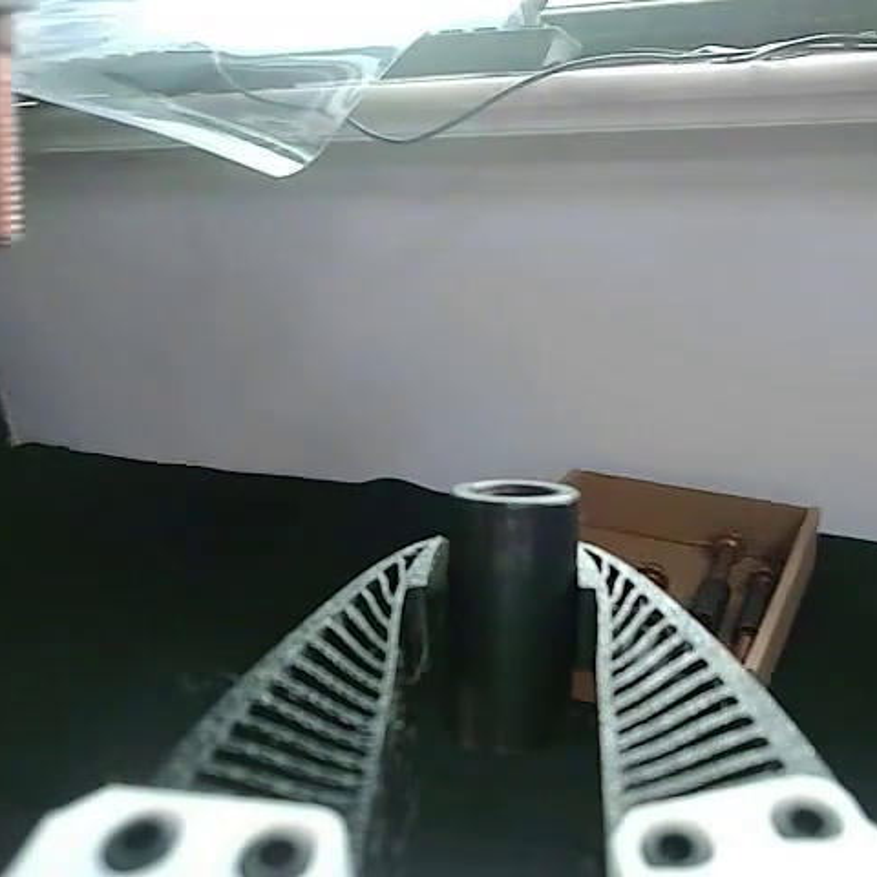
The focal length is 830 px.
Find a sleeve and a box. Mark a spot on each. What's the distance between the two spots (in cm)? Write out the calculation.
Sleeve: pixel (510, 611), depth ≈ 12.3 cm
Box: pixel (766, 547), depth ≈ 50.3 cm
Gap across the image ≈ 15.2 cm
Depth gap = 50.3 − 12.3 = 38.0 cm
Total distance = √(gap across the image² + depth gap²) = √(15.2² + 38.0²) = 40.9 cm
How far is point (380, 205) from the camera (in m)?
0.55
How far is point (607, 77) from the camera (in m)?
0.43
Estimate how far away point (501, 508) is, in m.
0.12
